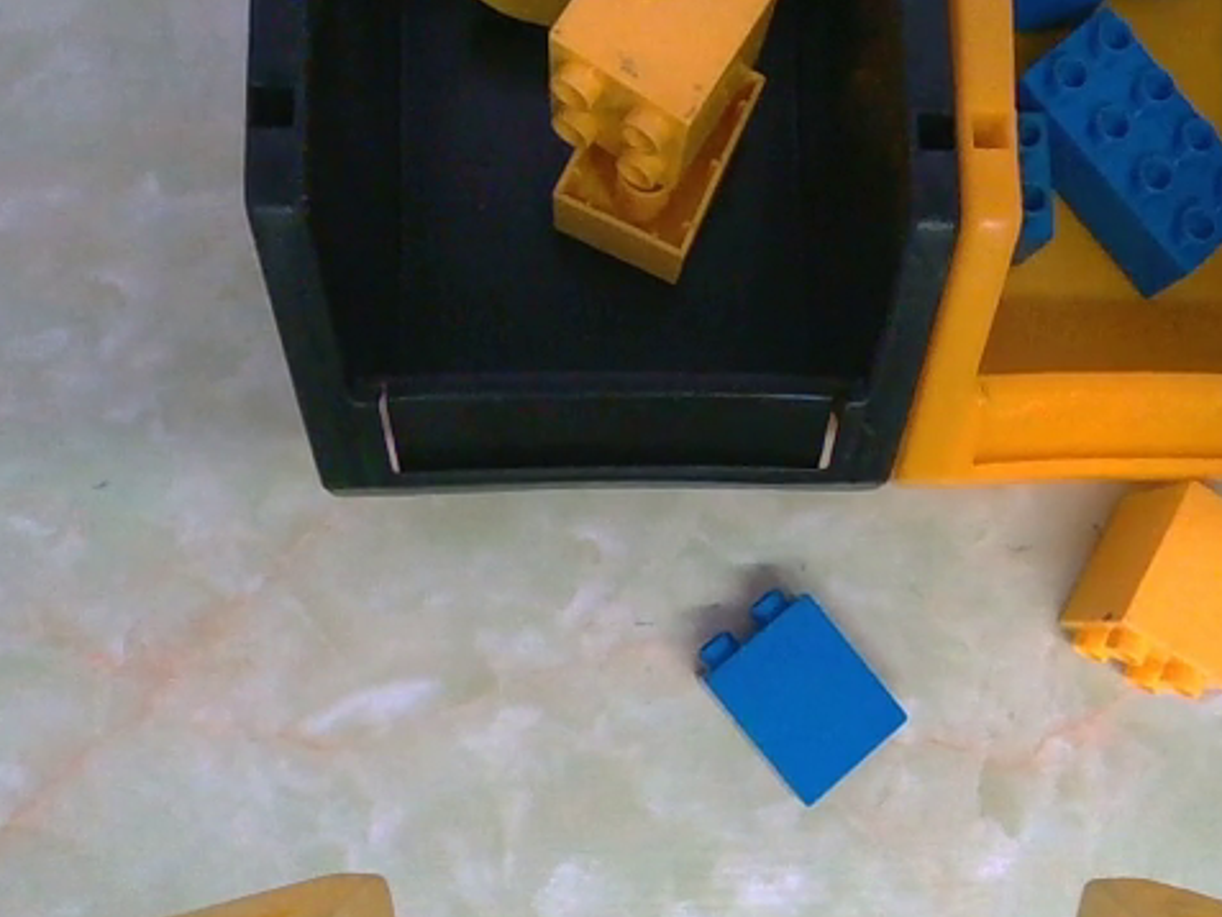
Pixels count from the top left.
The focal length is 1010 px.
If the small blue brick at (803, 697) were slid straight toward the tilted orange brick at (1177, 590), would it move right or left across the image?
Right
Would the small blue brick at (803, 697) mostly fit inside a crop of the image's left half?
No
